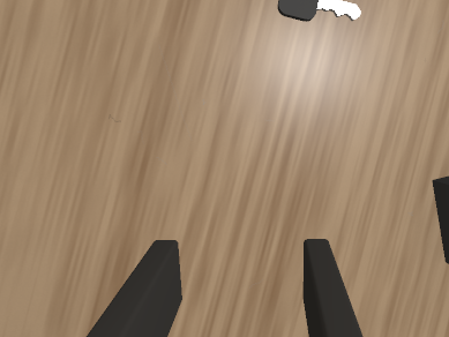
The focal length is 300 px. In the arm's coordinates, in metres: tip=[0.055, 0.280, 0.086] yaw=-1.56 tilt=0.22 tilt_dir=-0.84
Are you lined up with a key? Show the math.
Key: pixel (311, 0)
Where the gripper would land: (234, 219)
Gap right in the picture ≈ 0.040 m
Gap up in the picture ≈ 0.110 m
Picture right, in the arm's axes = (cos(yaw), sin(yaw)) = (cos(-1.56), sin(-1.56)) = (0.011, -1.000)
Picture up, in the arm's axes = (-sin(yaw), cos(yaw)) = (1.000, 0.011)
Move = gap right * picture right + gap up * picture up = 0.040 * (0.011, -1.000) + 0.110 * (1.000, 0.011) = (0.110, -0.039) m
Goal = tip + move = (0.055, 0.280) + (0.110, -0.039) = (0.165, 0.241) m
Length of the move = sqrt(0.110^2 + (-0.039)^2) = 0.117 m
Lined up (within 0.02 m)? 0.117 >= 0.02, so no
